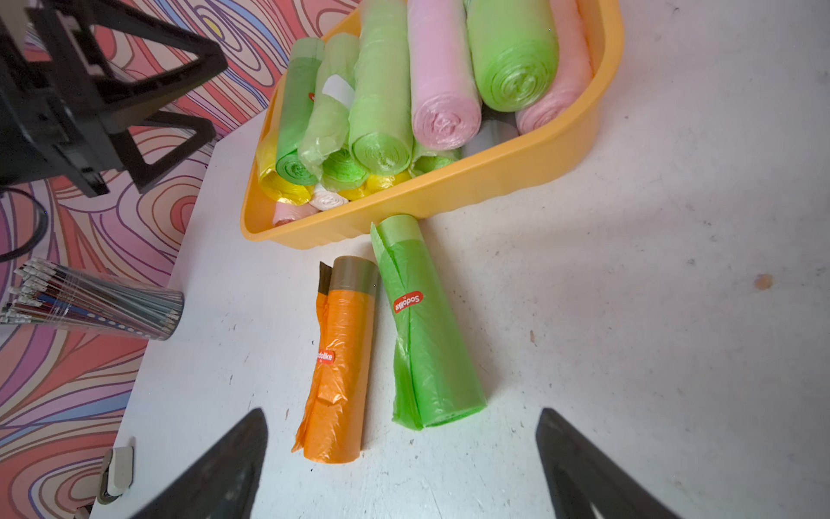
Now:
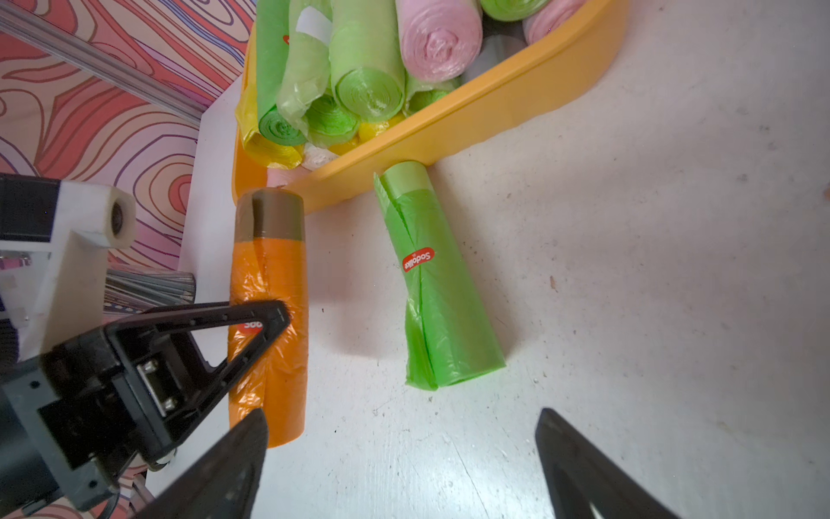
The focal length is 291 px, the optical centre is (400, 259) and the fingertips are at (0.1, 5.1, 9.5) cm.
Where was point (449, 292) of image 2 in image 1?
[436, 335]
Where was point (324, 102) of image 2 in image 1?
[339, 153]
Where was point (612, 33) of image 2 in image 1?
[586, 133]
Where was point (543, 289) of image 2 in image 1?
[524, 341]
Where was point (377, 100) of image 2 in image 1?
[387, 158]
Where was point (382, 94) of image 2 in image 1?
[392, 155]
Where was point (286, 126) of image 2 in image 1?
[300, 168]
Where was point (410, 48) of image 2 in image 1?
[419, 122]
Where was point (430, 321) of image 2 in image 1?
[417, 359]
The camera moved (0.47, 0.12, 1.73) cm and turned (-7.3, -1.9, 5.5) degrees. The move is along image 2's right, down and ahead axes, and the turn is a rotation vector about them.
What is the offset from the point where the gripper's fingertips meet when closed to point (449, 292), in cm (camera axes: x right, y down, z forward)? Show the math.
In image 1: (436, 335)
Lens distortion: small
With the camera's turn undone = (436, 335) rotated by (7.3, 1.9, -5.5) degrees = (450, 293)
Shift in x = 450 - 449 = 1 px, too small to triangulate
Depth by eye ≈ 18.1 cm
Right of the camera = (x - centre x) · depth / focal length = (449 - 400) · 18.1 / 291 = 3.0 cm
Down from the camera = (y - centre y) · depth / focal length = (292 - 259) · 18.1 / 291 = 2.1 cm
From the fingertips = (right, down, depth) - fingertips = (3.0, 2.1, 18.1) - (0.1, 5.1, 9.5) = (2.9, -3.0, 8.6) cm
Between the fingers? no
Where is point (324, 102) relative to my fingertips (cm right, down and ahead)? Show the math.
In image 1: (339, 153)
Lens distortion: small, but non-square pixels can throw off triangulation
Depth by eye ≈ 22.4 cm
Right of the camera ≈ -5.9 cm
Down from the camera ≈ -11.2 cm
From the fingertips = (right, down, depth) - fingertips = (-5.9, -11.2, 22.4) - (0.1, 5.1, 9.5) = (-6.0, -16.3, 12.9) cm
Between the fingers? no
